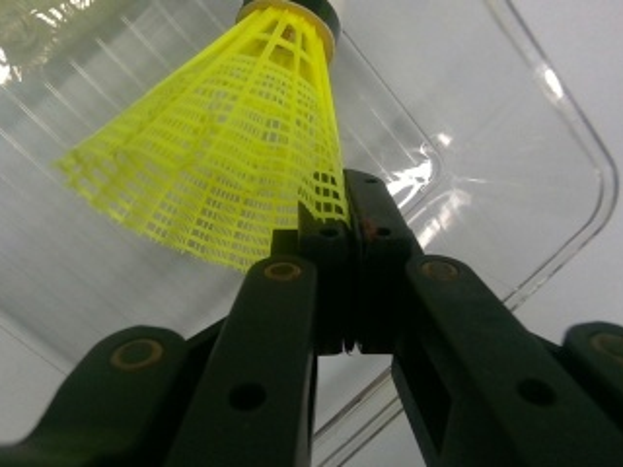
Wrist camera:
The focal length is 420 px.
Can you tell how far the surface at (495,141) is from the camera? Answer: 159 millimeters
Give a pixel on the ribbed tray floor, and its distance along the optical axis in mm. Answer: (505,176), 163 millimeters
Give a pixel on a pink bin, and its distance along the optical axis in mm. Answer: I don't see a pink bin.
